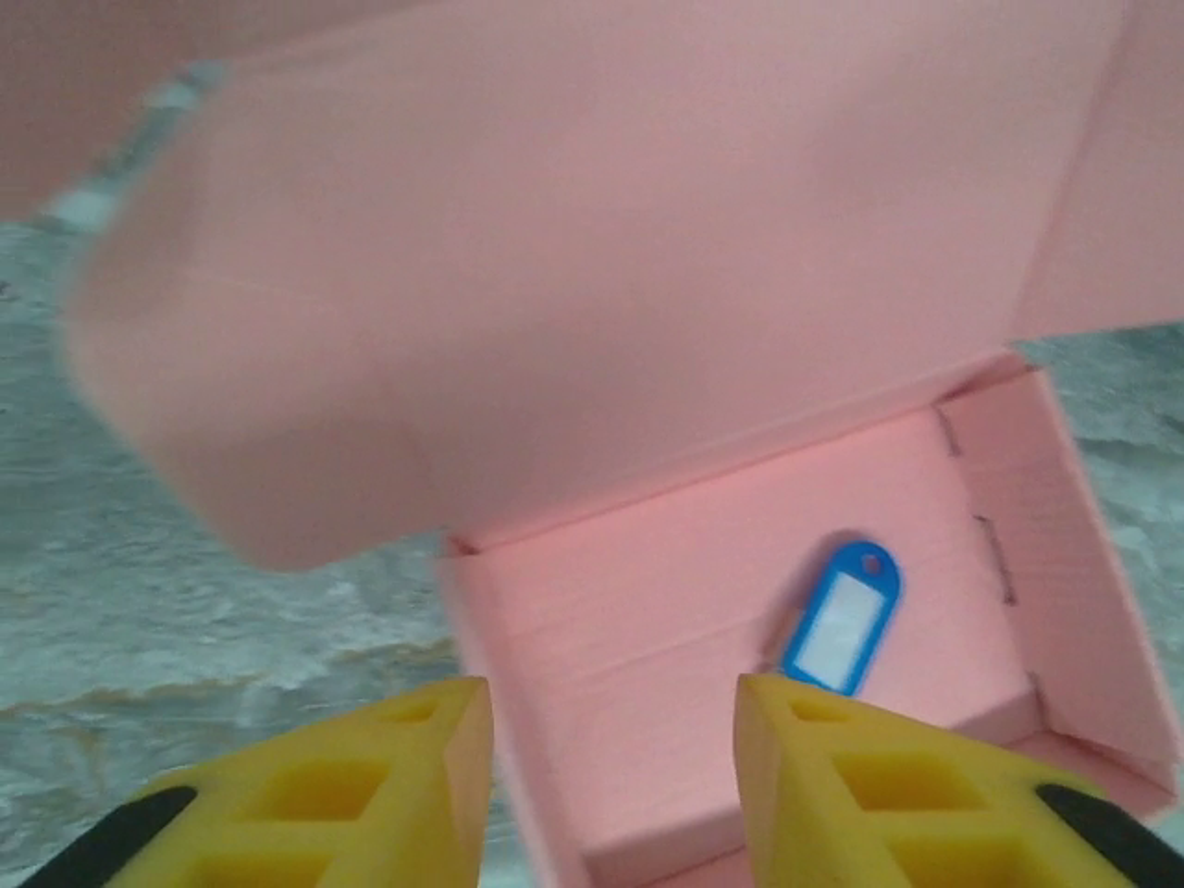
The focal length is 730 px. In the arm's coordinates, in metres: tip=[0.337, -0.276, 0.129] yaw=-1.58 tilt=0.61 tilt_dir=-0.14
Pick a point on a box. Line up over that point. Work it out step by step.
Box: at (639, 295)
Where the gripper would land: (577, 634)
Offset right in the image: about 0.007 m
Offset up in the image: about 0.066 m
Image right, in the arm's axes = (cos(yaw), sin(yaw)) = (cos(-1.58), sin(-1.58)) = (-0.009, -1.000)
Image up, in the arm's axes = (-sin(yaw), cos(yaw)) = (1.000, -0.009)
Move = offset right * image right + offset up * image up = 0.007 * (-0.009, -1.000) + 0.066 * (1.000, -0.009) = (0.066, -0.008) m
New position = tip + move = (0.337, -0.276) + (0.066, -0.008) = (0.403, -0.284) m
Length of the move = sqrt(0.066^2 + (-0.008)^2) = 0.066 m
Lined up already (within 0.02 m)? 0.066 >= 0.02, so no
